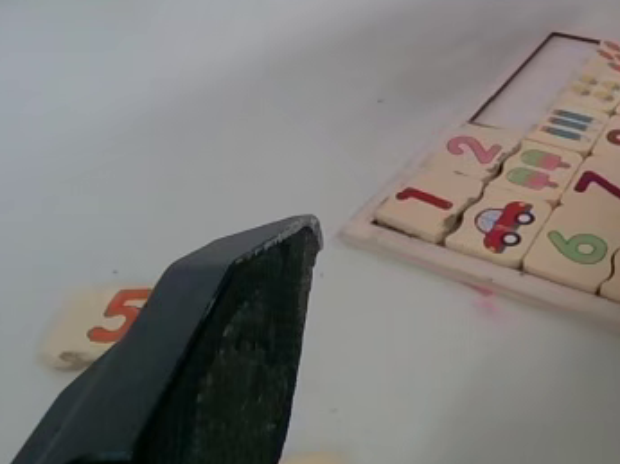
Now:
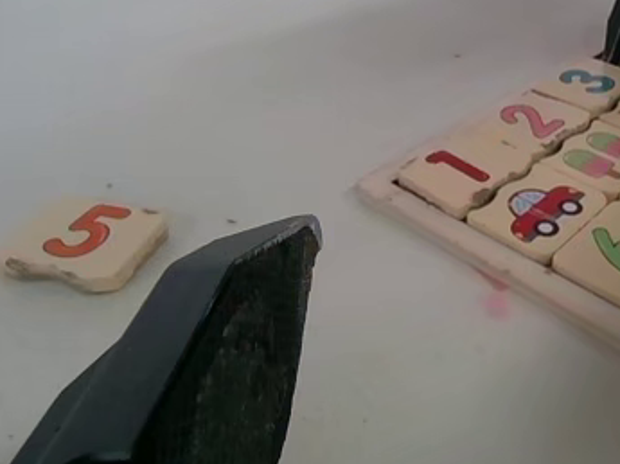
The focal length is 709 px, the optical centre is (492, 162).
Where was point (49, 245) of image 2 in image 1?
[93, 333]
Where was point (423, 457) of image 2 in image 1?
[470, 435]
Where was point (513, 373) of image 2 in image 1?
[517, 358]
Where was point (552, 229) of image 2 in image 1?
[516, 239]
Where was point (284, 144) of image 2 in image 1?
[265, 206]
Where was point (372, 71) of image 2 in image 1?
[318, 124]
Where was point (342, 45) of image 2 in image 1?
[282, 105]
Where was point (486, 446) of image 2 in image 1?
[514, 416]
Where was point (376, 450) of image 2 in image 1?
[433, 438]
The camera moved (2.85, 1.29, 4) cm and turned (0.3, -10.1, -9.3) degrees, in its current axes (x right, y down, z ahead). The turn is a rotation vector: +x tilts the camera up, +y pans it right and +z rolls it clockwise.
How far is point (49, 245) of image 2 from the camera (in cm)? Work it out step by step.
Match in image 1: (93, 333)
Lens distortion: too large to triangulate
Estimated depth ≈ 17.7 cm
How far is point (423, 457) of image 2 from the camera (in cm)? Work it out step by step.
Match in image 1: (470, 435)
Lens distortion: small
Corrected for the turn = (470, 435) rotated by (-0.3, 10.1, 9.3) degrees = (550, 444)
Disparity in x = 550 − 423 = 127 px
Pixels from centre = 550 − 492 = 58 px
Depth = (focal length × move right − pixels from centre × move ahead) ÷ disparity = (709 × 2.85 − 58 × 4) ÷ 127 = (2020.65 − 232) ÷ 127 = 1788.65 ÷ 127 = 14.1 cm
